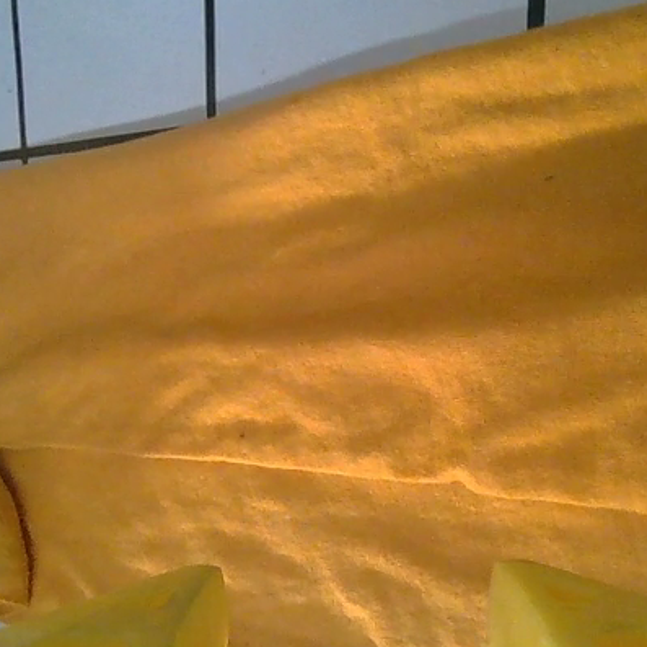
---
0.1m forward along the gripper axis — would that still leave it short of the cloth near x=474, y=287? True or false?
false
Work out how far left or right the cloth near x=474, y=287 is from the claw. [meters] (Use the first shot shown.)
right: 0.030m
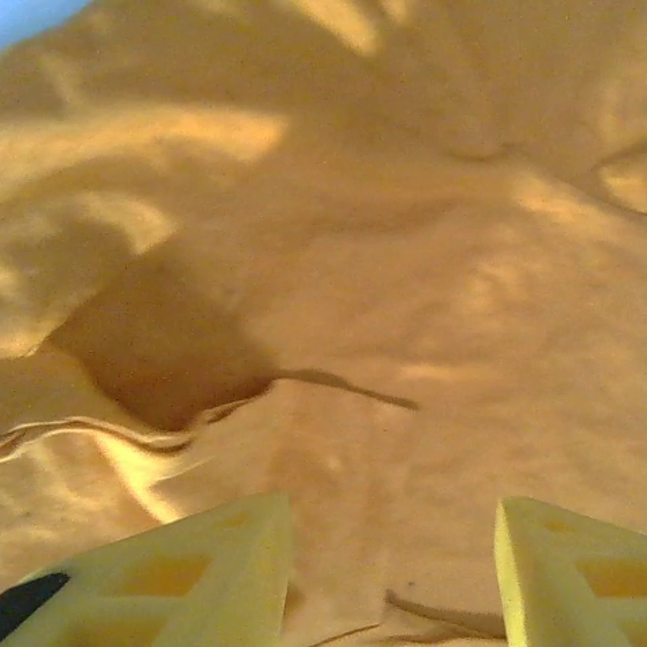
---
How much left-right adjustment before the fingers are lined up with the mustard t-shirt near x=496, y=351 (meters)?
right: 0.045m
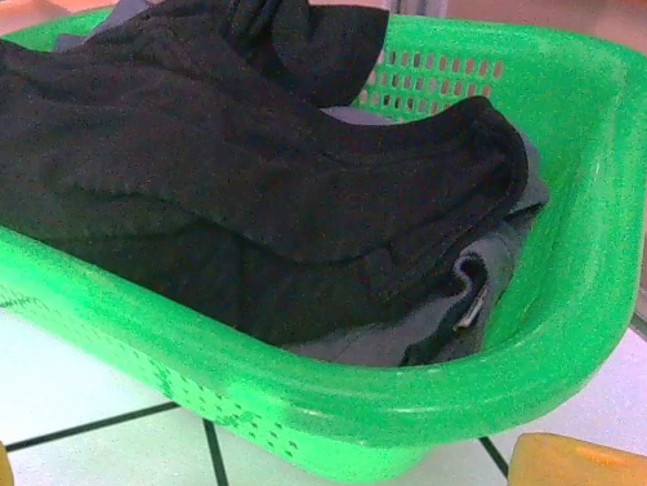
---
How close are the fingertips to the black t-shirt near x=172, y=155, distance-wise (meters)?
0.168m
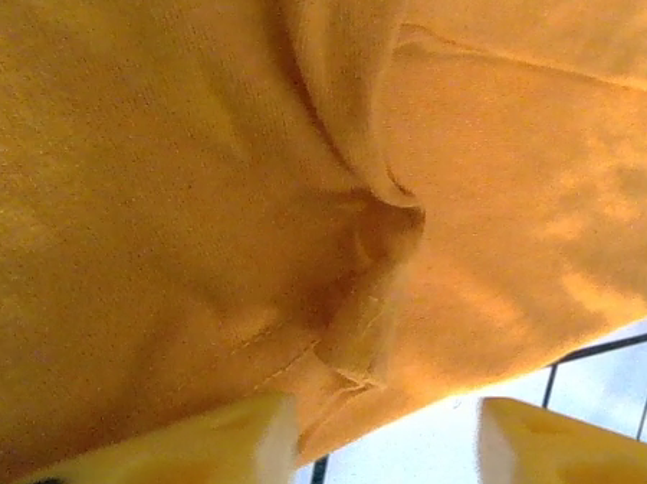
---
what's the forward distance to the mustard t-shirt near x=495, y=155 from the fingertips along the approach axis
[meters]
0.063m
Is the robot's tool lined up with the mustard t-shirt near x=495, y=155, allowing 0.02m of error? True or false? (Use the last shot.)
false
